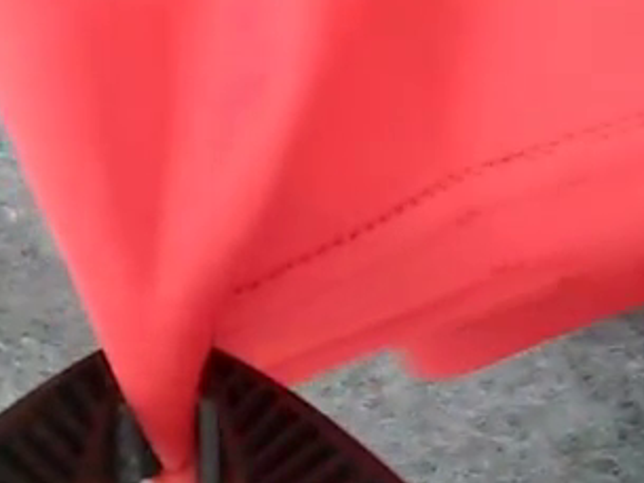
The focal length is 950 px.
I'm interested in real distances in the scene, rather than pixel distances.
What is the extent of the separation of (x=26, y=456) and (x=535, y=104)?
84 millimetres

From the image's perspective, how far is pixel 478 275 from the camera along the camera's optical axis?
5.84 inches

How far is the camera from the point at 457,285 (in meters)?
0.15

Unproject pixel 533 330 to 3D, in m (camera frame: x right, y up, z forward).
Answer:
(0.036, -0.015, 0.168)

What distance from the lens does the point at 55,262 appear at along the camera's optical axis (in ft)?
0.64

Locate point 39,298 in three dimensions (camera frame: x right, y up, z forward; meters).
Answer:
(-0.061, -0.012, 0.201)

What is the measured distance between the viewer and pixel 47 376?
0.699 ft

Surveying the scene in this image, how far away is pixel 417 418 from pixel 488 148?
71mm

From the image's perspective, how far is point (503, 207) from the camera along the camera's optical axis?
14.4cm

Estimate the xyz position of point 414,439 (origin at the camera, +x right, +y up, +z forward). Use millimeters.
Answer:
(19, -40, 197)

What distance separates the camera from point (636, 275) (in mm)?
153

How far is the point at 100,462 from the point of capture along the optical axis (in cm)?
10.6

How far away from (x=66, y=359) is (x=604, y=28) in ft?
0.44

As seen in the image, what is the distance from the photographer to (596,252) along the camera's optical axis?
14.6 centimetres

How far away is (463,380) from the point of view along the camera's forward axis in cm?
18.5
